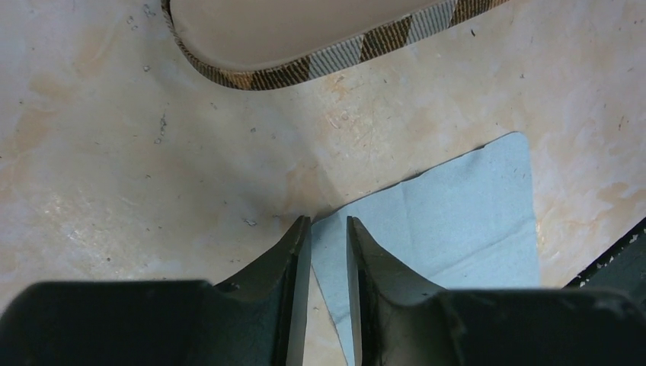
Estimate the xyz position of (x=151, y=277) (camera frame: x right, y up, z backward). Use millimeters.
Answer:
(-74, -40, -137)

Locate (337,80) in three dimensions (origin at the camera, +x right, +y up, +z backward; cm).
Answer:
(0.4, 4.4, -14.2)

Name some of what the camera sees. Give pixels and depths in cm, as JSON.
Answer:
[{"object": "blue cloth", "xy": [449, 221], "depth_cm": 18.2}]

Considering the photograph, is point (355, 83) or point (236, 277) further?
point (355, 83)

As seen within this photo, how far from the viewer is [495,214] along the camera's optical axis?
192 mm

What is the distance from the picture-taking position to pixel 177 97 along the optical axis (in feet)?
0.40

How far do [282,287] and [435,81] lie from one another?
124 mm

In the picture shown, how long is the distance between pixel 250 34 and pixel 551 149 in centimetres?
18.6

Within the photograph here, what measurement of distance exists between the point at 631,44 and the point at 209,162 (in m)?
0.25

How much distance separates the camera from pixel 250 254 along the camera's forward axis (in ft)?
0.49

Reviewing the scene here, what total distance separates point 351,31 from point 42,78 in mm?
104

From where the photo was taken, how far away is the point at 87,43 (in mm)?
110

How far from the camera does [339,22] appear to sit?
93mm

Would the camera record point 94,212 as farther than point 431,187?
No

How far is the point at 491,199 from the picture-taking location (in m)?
0.19

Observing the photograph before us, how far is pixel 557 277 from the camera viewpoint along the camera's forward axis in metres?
0.23

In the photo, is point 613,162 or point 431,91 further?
point 613,162

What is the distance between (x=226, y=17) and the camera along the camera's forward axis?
0.314 ft
